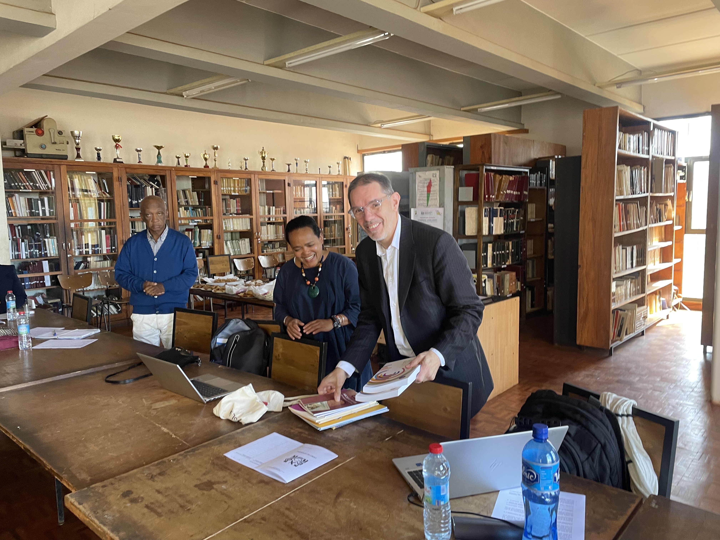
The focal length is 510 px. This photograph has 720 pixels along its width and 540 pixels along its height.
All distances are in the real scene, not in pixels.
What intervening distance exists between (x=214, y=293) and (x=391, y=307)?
4178 millimetres

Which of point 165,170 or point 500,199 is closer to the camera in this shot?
point 500,199

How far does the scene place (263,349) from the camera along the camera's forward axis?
3.16 m

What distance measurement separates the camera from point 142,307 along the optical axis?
3.92m

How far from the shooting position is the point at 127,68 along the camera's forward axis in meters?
6.38

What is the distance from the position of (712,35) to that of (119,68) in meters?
7.70

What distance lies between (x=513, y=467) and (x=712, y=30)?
25.1 feet

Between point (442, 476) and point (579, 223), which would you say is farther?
point (579, 223)

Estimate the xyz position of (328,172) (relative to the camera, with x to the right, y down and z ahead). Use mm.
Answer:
(-720, -2208, 11633)

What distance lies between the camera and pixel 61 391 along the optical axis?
2.52 metres

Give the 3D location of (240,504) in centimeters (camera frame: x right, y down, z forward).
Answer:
(-34, 66, 144)

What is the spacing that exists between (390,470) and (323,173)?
33.7 ft

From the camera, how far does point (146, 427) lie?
2.03 m

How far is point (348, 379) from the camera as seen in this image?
2.99 meters

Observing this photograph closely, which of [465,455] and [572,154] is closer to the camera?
[465,455]

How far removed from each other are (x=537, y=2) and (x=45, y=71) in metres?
5.18

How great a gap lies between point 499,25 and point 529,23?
2.55 ft

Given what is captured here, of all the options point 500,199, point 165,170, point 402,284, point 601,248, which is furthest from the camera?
point 165,170

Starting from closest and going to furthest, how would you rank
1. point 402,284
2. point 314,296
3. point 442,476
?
1. point 442,476
2. point 402,284
3. point 314,296

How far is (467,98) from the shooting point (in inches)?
342

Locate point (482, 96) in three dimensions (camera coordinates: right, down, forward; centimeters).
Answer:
(211, -300, 892)

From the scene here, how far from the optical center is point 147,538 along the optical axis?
4.28 ft

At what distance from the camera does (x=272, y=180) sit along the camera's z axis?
32.2ft
